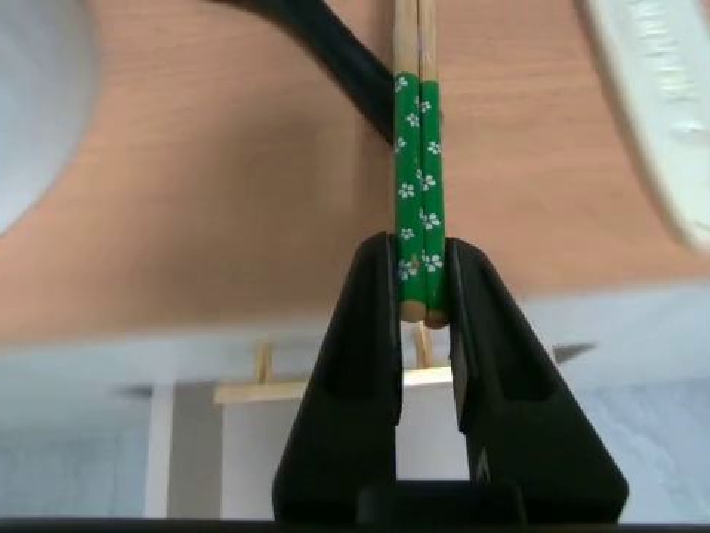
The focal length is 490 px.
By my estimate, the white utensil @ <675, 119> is 19.8 cm from the camera.
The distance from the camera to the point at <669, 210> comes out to 19.1 cm.
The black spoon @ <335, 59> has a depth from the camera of 20.6 cm.
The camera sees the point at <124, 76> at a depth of 22.2 cm.
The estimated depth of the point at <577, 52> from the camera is 22.6 cm.
